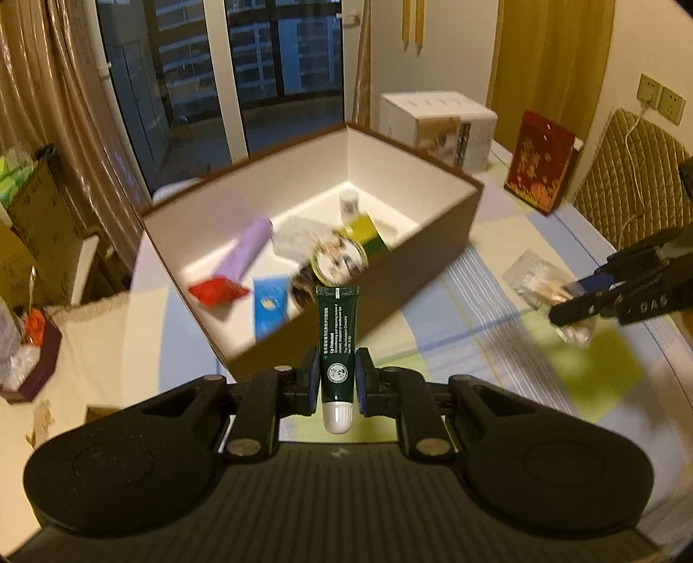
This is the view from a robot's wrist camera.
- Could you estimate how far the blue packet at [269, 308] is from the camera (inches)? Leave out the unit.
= 14.0
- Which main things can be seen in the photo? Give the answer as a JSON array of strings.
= ["black robot grippers", "dark green tube with white cap", "open box of assorted items", "purple roll-shaped item", "blue packet", "red item", "clear plastic packet", "white box", "red box with gold pattern", "quilted chair", "wall sockets", "curtain", "glass doors"]
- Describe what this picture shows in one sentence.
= A black robot gripper holds up a dark green tube with a white cap in front of an open box of assorted items on a table, while another black gripper holds a clear packet at the right.
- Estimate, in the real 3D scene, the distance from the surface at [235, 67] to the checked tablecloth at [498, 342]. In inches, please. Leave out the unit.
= 61.9
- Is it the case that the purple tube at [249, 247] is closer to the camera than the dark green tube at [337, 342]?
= No
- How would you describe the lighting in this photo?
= Warm indoor lighting, dim outside
